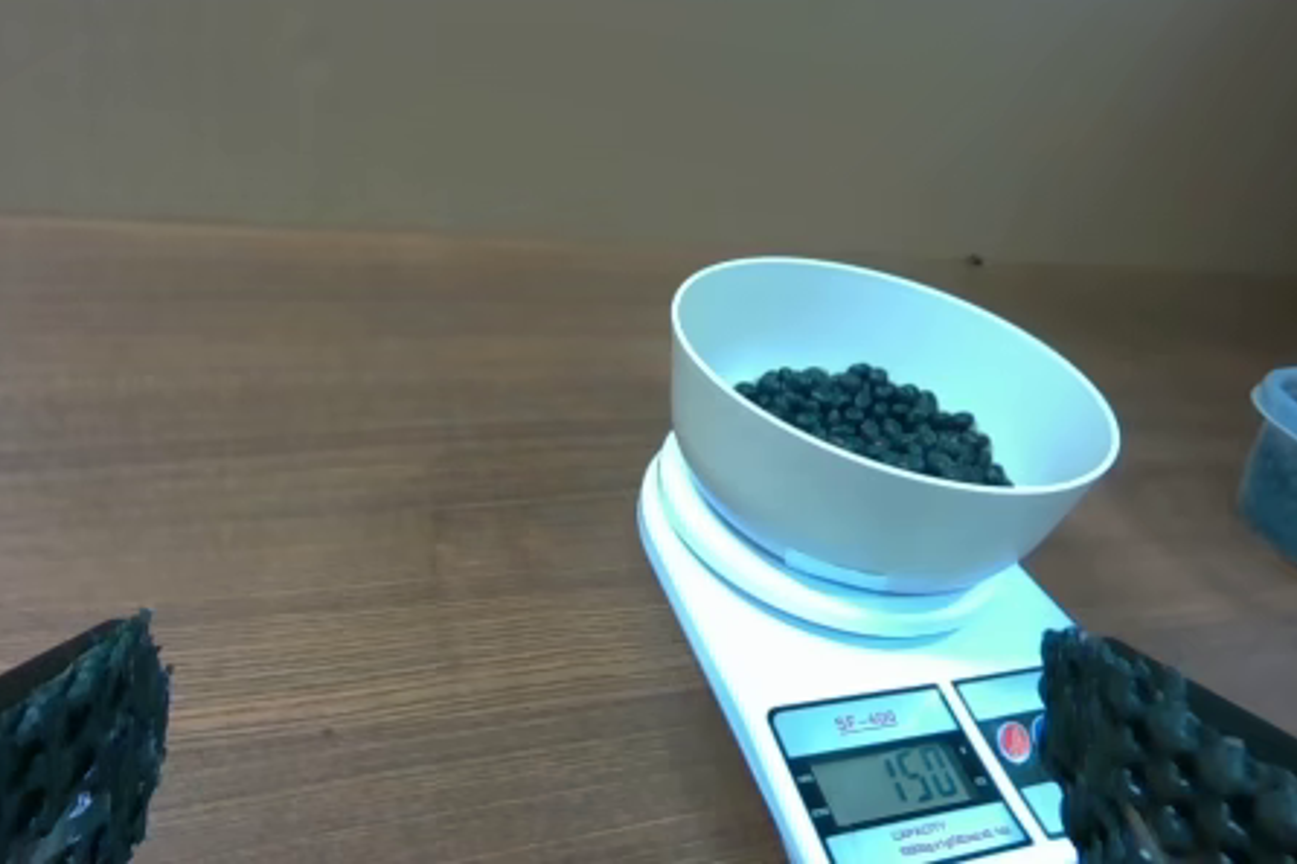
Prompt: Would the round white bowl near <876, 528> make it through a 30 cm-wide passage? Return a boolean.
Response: True

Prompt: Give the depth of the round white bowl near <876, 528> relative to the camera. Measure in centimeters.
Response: The depth is 29.4 cm.

